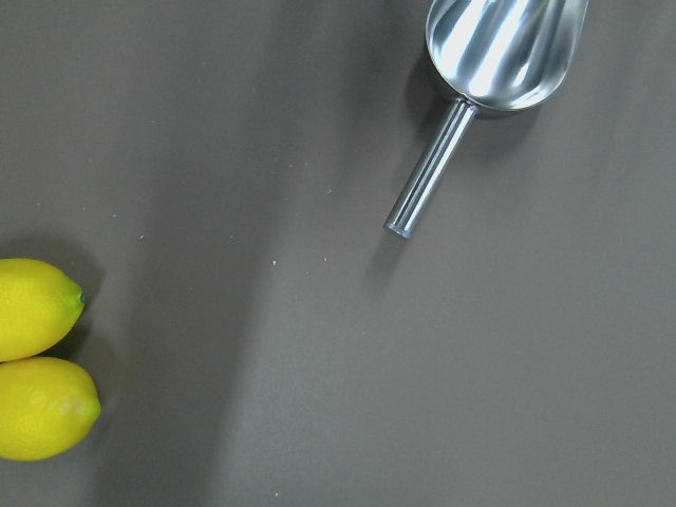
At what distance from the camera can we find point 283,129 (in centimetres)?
35.2

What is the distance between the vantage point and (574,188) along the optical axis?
35.7cm

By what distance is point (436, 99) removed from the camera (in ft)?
1.154

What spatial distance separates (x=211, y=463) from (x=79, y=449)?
0.100 metres

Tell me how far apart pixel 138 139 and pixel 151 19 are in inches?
3.35

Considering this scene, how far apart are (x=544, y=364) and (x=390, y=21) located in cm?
27.6

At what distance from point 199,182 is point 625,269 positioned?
320 mm

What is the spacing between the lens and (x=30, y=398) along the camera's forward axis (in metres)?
0.305

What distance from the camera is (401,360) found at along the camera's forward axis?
1.197ft

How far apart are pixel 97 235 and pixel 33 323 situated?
77mm

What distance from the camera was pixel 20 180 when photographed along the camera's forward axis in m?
0.352

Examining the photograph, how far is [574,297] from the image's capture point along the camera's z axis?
1.190 ft

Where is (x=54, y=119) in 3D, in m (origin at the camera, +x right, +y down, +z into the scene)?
(-0.204, -0.095, 0.349)

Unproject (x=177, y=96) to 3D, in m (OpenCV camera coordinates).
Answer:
(-0.115, -0.111, 0.349)

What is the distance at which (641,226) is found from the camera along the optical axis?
35.9 centimetres

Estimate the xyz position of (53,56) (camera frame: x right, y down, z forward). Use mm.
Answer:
(-203, -139, 346)

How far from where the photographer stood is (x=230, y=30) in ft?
1.137

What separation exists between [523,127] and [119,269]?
0.312m
